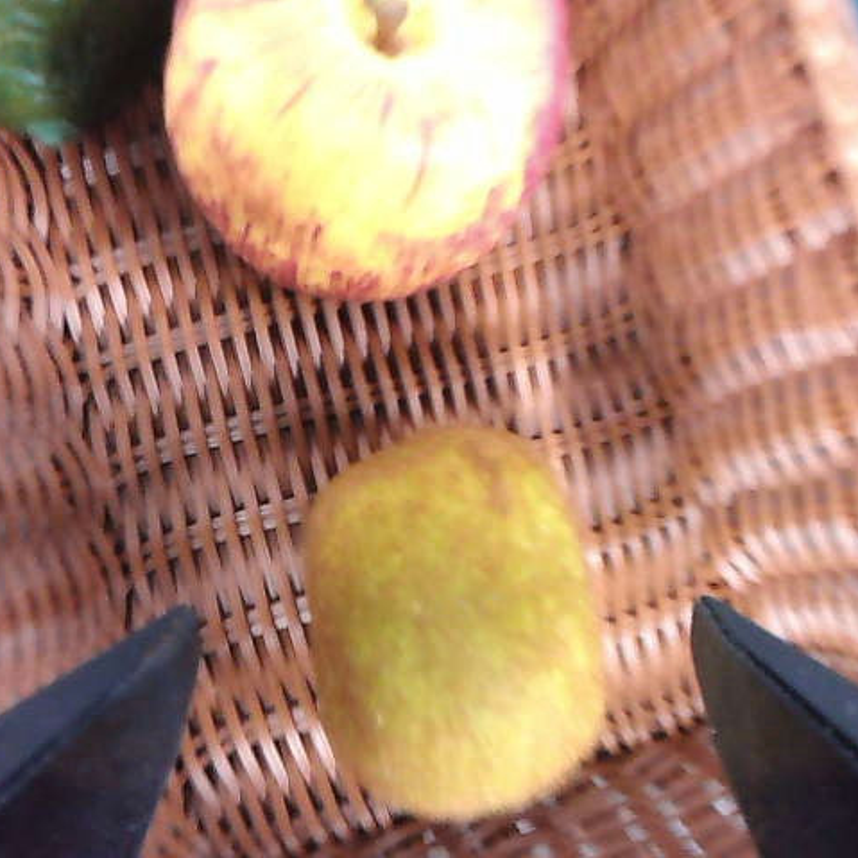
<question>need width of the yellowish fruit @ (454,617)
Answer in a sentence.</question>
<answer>The yellowish fruit @ (454,617) measures 5 cm across.</answer>
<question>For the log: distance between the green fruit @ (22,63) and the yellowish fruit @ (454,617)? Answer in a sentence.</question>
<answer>Measured in 3D, the distance from the green fruit @ (22,63) to the yellowish fruit @ (454,617) is 13 cm.</answer>
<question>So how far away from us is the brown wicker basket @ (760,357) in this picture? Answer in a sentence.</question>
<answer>From the lens, the brown wicker basket @ (760,357) is about 17 cm away.</answer>
